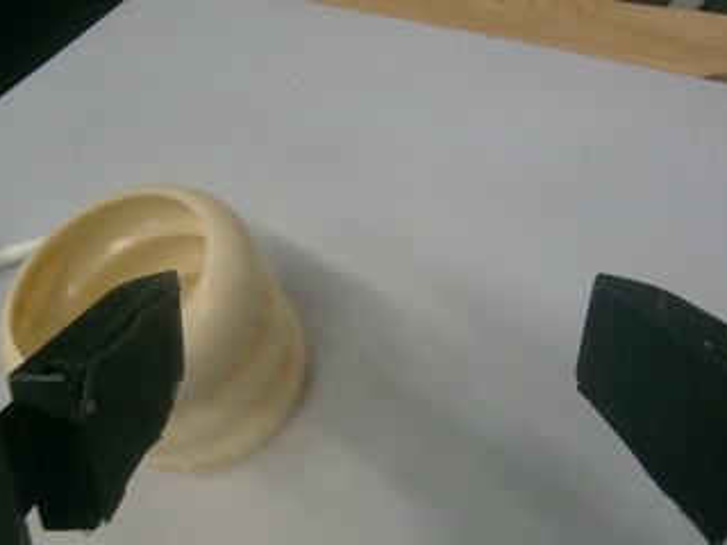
### depth from camera for the cup @ x=232, y=319
(in cm) Just the number.
16.5

### Determine the distance from the spot at pixel x=432, y=280 to the cup @ x=232, y=319. (in cm) Just the number.
13.0

### Please report the distance between the lens and the spot at pixel x=305, y=507. (in cm) Just the number.
21.4

